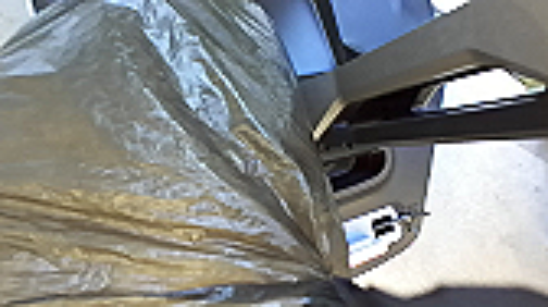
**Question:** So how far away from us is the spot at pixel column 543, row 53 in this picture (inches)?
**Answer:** That's 5 inches.

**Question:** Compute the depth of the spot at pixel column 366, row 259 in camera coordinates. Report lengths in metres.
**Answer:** The depth is 0.48 metres.

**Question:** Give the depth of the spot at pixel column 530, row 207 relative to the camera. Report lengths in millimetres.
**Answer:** I'd say 1314 millimetres.

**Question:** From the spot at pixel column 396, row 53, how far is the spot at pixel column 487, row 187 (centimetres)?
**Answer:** That's roughly 129 centimetres.

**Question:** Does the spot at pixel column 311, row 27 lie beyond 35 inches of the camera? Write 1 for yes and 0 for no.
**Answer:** 0

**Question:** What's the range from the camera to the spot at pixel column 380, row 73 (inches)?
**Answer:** Close to 9 inches.

